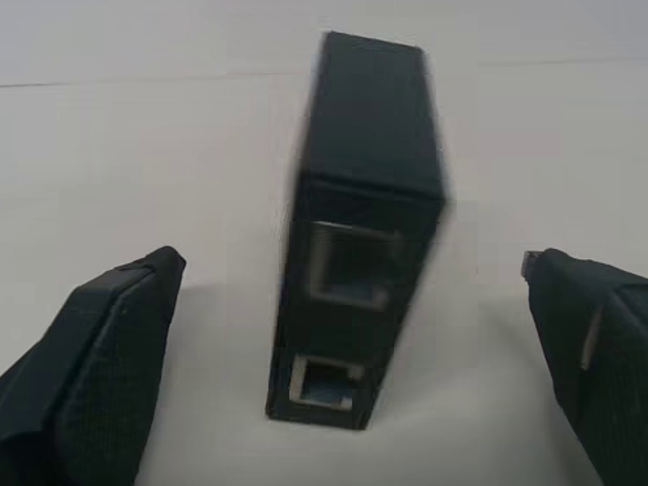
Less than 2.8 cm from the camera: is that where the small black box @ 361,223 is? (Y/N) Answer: N.
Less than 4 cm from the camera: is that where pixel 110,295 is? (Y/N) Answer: N.
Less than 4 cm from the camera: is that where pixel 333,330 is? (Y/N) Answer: N.
